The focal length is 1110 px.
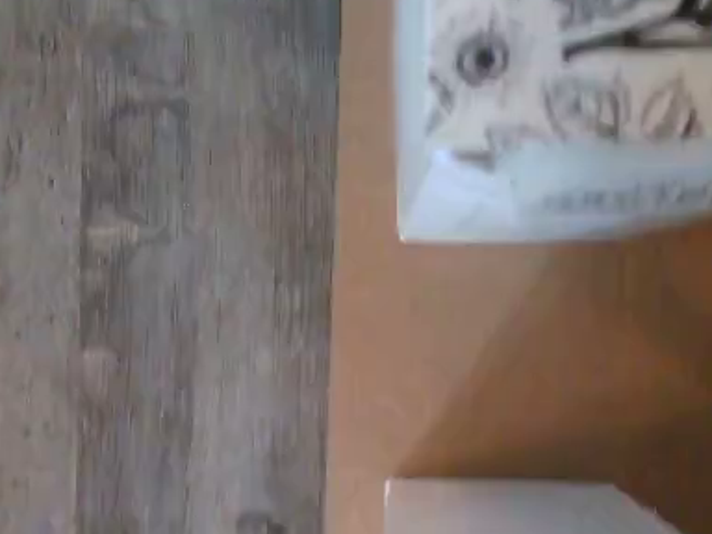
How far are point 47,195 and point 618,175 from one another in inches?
11.36

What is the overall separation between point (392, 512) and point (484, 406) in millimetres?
71

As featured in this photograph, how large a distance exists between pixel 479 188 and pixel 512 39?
0.095 feet

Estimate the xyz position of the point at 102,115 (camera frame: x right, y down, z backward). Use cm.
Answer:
(-9.1, -5.4, -40.0)

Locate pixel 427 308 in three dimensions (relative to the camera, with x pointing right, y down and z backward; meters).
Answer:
(0.021, 0.012, -0.326)

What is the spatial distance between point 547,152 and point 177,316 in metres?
0.27

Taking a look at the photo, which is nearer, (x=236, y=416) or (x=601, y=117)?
(x=601, y=117)

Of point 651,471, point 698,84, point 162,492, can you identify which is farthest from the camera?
point 162,492

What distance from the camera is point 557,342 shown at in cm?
32.4

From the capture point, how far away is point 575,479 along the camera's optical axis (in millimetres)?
323

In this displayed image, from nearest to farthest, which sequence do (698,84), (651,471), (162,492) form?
1. (698,84)
2. (651,471)
3. (162,492)

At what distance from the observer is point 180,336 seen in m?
0.40

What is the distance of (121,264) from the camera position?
1.307 feet

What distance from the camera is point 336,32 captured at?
1.320 ft

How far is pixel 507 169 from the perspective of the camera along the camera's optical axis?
148 millimetres

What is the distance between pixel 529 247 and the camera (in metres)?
0.33

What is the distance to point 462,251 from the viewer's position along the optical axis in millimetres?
327

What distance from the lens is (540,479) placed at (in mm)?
323

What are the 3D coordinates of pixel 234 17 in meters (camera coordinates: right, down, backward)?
(-0.044, -0.089, -0.402)

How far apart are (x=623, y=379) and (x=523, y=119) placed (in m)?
0.20

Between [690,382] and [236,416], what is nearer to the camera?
[690,382]

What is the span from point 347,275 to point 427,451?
0.185ft

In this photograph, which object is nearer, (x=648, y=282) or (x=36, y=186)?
(x=648, y=282)
